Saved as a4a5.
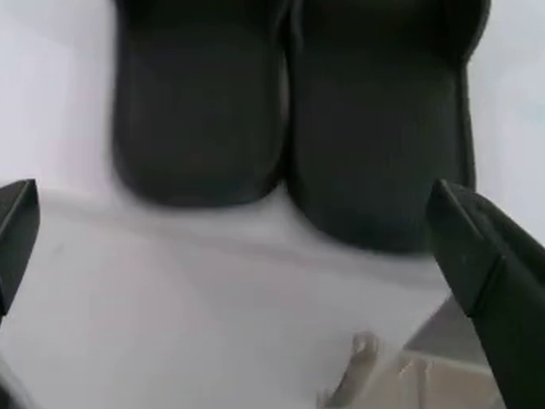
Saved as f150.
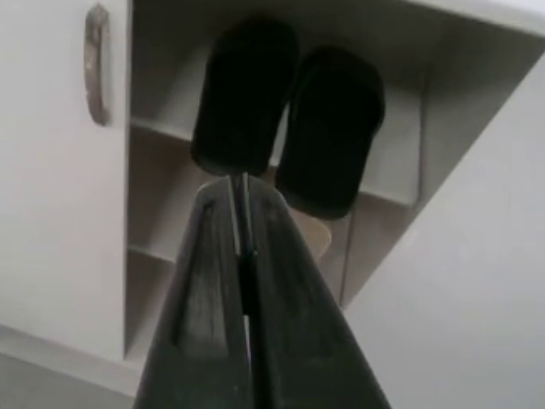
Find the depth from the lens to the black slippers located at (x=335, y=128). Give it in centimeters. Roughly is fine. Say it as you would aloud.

Fifty-one centimetres.

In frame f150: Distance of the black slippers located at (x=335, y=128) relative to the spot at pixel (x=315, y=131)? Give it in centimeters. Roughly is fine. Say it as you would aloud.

Two centimetres.

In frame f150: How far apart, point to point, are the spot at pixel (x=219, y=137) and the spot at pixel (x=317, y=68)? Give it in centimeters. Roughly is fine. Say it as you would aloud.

Twelve centimetres.

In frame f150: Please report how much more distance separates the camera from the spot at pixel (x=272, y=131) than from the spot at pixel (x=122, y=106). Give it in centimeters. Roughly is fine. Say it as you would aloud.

Seven centimetres.

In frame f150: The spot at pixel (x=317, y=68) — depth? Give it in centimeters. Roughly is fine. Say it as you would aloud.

Fifty-three centimetres.

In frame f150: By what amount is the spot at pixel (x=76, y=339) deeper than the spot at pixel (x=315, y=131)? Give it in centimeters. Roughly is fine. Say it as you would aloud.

Thirty centimetres.

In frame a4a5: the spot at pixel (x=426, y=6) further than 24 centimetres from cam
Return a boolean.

True

